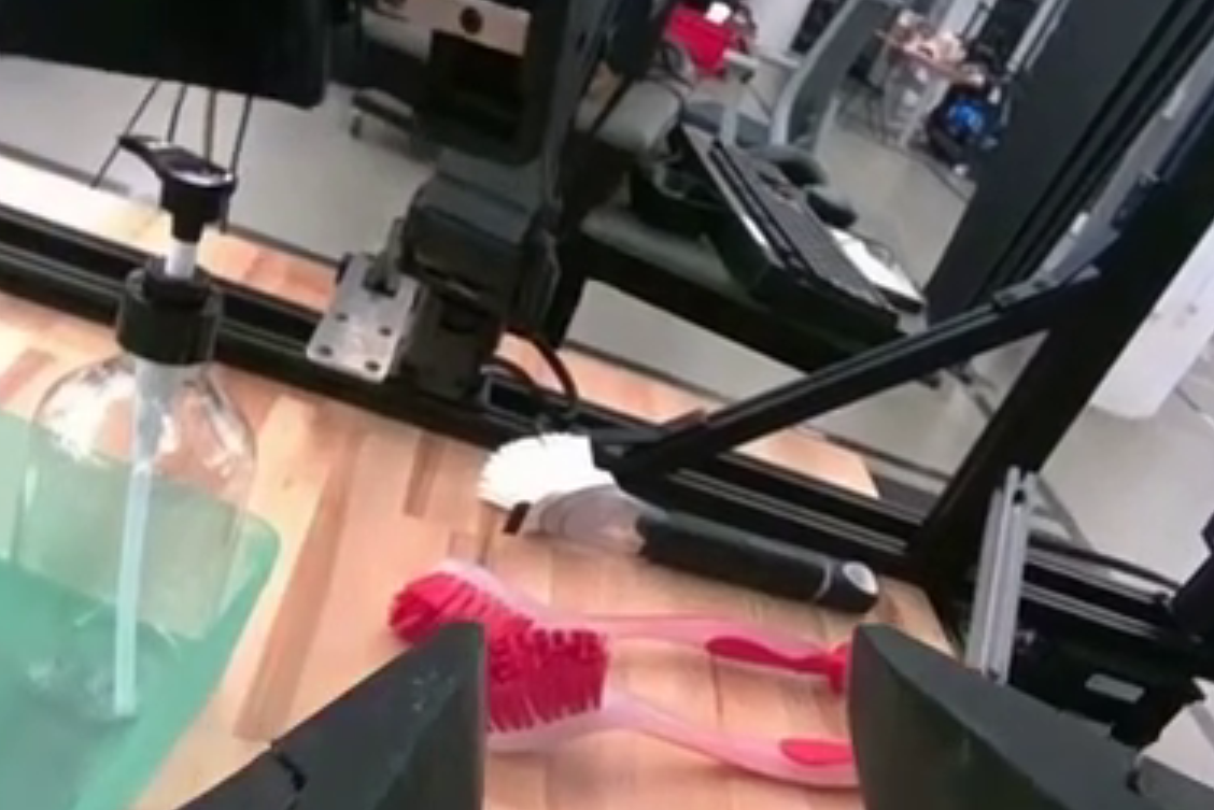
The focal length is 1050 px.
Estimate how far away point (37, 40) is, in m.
0.202
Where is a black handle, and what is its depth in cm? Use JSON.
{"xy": [708, 550], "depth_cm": 62.3}
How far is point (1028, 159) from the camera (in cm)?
391.8
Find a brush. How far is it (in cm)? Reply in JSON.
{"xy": [544, 485], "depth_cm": 58.7}
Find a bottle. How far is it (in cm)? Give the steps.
Location: (140, 440)
Opposite edges: (35, 411), (254, 455)
Apparent span = sqrt((254 - 35)**2 + (455 - 411)**2) = 223 px
Physical span ~ 7.2 cm
Distance from the camera = focal length * physical span / apparent span = 1050 * 7.2 / 223 = 33.9 cm
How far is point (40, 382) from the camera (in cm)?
54.9
